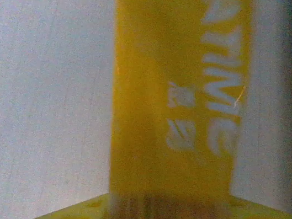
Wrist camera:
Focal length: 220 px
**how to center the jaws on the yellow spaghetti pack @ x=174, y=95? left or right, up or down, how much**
About 0.007 m right and 0.029 m up.

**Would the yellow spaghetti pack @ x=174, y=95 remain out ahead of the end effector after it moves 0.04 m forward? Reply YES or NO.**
YES

